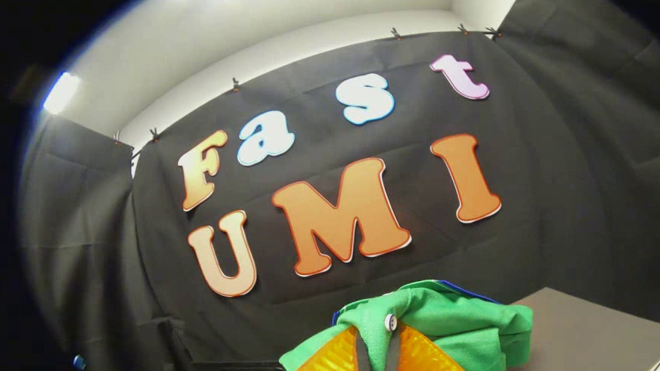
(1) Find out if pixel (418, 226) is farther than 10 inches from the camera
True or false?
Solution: true
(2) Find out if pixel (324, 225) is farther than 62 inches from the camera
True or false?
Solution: false
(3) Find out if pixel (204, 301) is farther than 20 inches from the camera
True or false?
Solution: true
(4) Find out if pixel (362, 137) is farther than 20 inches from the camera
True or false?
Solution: true
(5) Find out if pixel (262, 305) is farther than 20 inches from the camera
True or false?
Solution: true
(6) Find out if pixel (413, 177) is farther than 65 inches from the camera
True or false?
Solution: false
